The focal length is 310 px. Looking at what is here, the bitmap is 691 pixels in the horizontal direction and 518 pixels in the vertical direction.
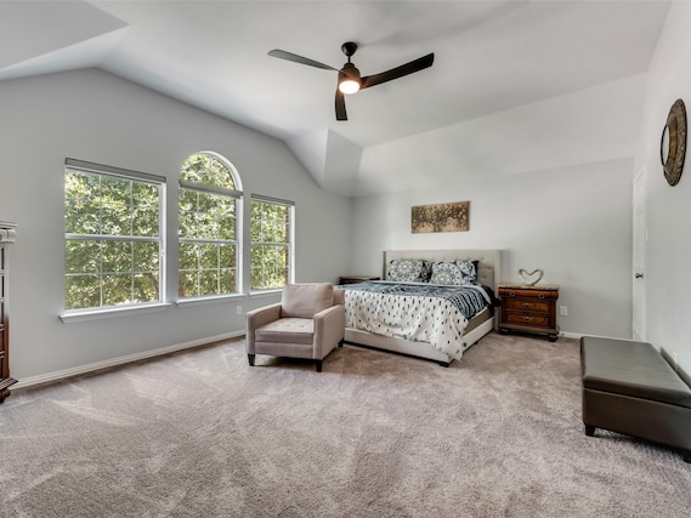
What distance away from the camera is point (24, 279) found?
102 inches

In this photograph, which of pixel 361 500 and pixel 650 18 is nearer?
pixel 361 500

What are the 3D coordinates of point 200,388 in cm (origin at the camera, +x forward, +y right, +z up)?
(258, -121, -109)

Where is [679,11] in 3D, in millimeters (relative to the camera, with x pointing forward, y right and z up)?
(2160, 2280, 1694)

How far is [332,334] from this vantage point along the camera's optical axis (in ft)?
10.6

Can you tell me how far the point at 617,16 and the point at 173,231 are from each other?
177 inches

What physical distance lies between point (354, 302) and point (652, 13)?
3521mm

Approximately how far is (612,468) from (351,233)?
517 centimetres

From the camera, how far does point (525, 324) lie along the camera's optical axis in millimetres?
4216

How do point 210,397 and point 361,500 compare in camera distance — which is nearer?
point 361,500

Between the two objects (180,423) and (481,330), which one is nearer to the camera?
(180,423)

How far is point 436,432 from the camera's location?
77.8 inches

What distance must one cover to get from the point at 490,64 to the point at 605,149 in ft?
7.37

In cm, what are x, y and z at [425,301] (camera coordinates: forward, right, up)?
(332, 85, -45)

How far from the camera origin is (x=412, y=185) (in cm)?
556

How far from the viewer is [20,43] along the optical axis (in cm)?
217

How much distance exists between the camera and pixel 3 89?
8.10 feet

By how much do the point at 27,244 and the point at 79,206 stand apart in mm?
552

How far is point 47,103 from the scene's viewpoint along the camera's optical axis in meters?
2.70

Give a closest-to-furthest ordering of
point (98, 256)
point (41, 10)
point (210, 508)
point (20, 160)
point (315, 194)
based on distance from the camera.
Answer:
point (210, 508) < point (41, 10) < point (20, 160) < point (98, 256) < point (315, 194)

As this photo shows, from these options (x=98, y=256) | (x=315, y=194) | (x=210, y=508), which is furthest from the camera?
(x=315, y=194)

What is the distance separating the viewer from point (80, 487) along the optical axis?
4.87ft

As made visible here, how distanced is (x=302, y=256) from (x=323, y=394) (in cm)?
307
